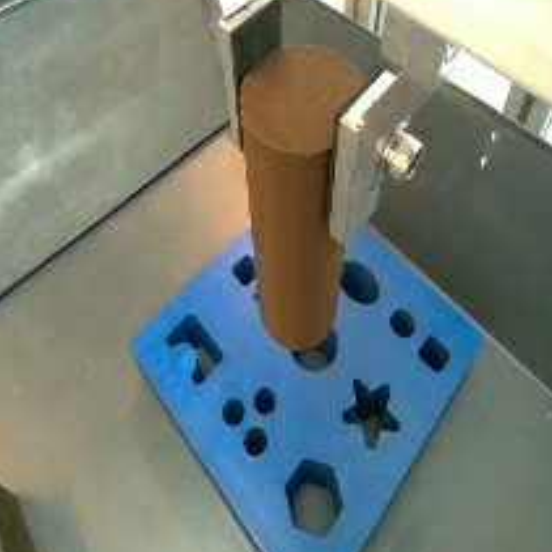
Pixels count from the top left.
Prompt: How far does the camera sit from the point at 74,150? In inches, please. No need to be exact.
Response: The camera is 19 inches from the point at 74,150.

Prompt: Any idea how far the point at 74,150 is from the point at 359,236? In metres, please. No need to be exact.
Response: Somewhere around 0.35 metres.

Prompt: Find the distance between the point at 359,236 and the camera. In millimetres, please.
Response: Depth: 413 millimetres.

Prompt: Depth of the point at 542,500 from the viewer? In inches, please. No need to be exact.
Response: I'd say 14 inches.

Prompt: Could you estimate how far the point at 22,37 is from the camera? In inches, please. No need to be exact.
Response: 18 inches.

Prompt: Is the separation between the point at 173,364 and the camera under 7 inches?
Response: No

